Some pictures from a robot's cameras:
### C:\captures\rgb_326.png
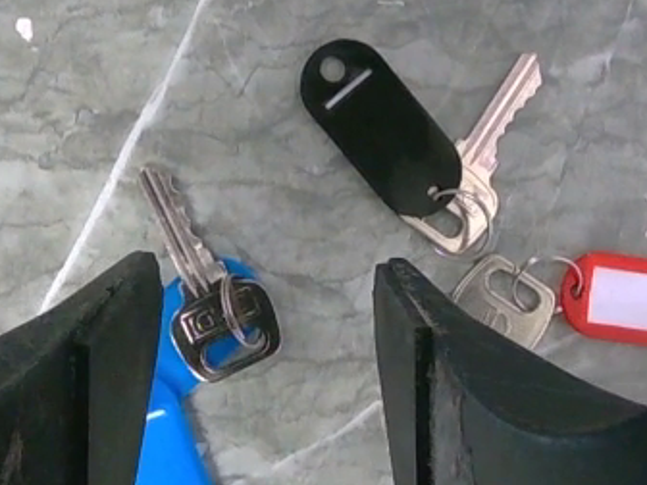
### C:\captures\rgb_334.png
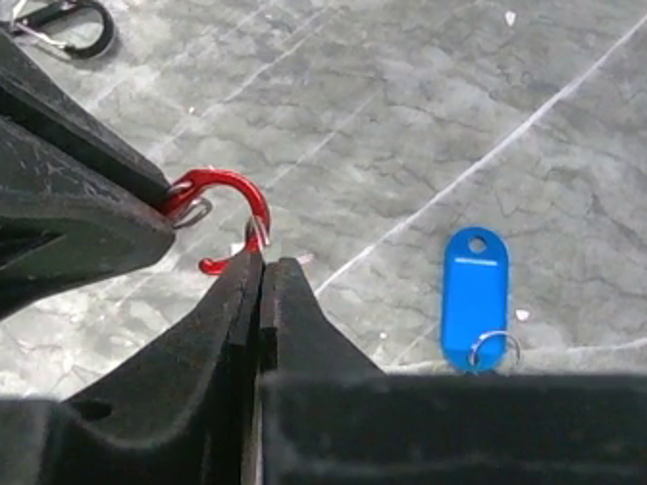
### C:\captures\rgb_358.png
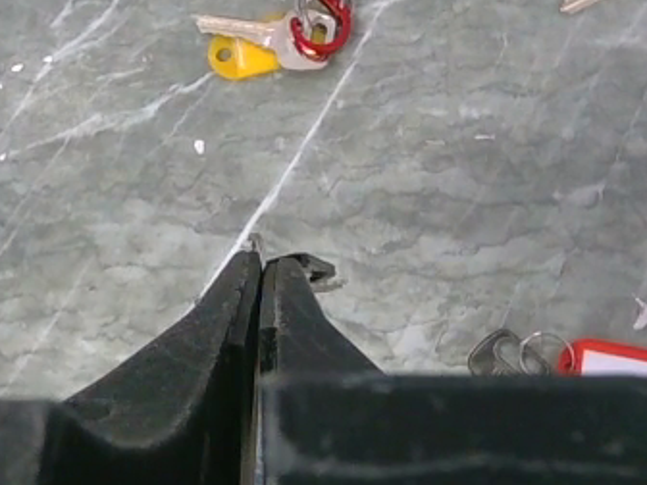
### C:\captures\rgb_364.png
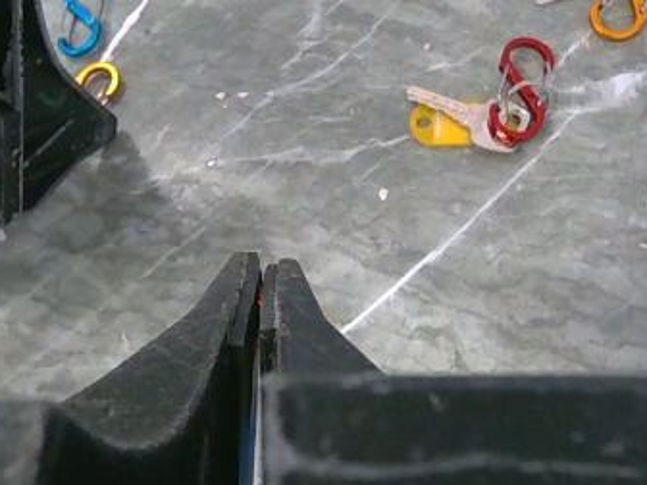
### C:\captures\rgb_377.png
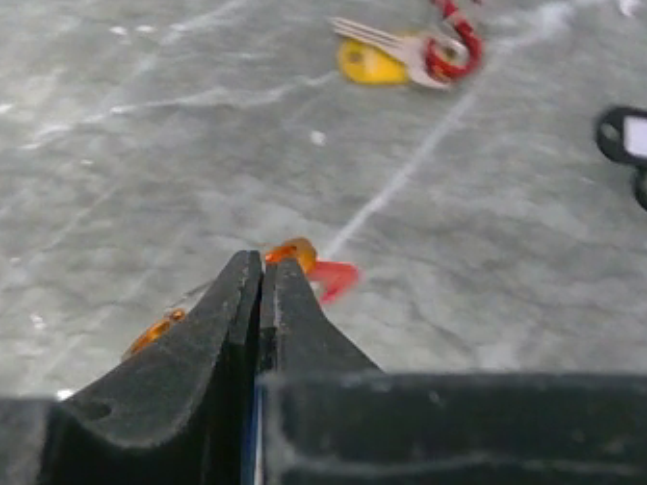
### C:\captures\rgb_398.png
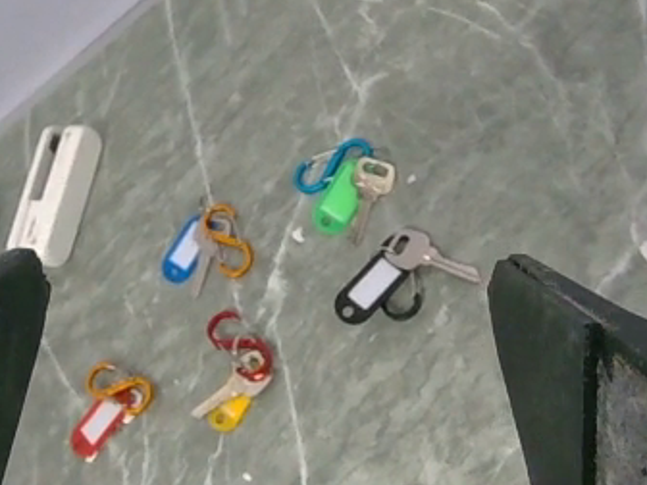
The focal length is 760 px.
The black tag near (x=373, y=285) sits 42.0 cm from the camera.
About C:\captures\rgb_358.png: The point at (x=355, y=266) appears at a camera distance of 26.7 cm.
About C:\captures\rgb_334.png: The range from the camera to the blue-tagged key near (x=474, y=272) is 26.1 cm.
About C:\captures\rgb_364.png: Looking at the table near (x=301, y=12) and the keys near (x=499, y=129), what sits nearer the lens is the keys.
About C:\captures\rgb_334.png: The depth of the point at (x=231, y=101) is 26.8 cm.
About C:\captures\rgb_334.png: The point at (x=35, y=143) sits 11.2 cm from the camera.
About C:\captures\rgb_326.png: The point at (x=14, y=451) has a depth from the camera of 7.4 cm.
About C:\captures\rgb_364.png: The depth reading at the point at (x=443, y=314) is 29.5 cm.
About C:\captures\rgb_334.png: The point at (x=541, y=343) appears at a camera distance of 26.2 cm.
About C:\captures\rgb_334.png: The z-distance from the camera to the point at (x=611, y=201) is 26.9 cm.
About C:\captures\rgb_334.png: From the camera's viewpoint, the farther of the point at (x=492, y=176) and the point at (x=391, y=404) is the point at (x=492, y=176).
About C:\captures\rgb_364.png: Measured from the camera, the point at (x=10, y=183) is 27.7 cm away.
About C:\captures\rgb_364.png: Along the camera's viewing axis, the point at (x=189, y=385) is 8.5 cm out.
